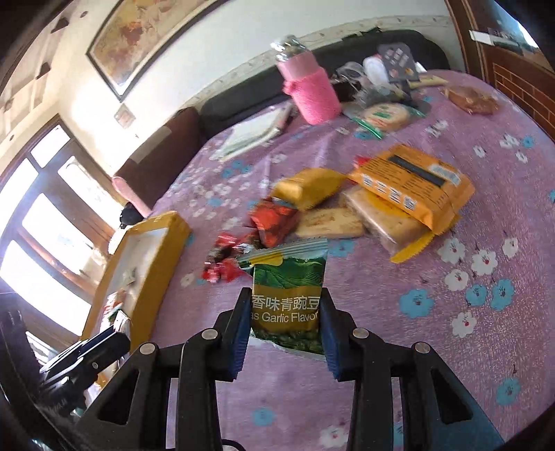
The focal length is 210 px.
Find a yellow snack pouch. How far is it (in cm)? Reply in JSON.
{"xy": [313, 185], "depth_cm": 20.4}
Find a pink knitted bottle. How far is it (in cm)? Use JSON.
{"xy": [307, 83], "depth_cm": 29.1}
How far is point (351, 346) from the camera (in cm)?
7.1
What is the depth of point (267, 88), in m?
1.18
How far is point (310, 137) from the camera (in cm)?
32.4
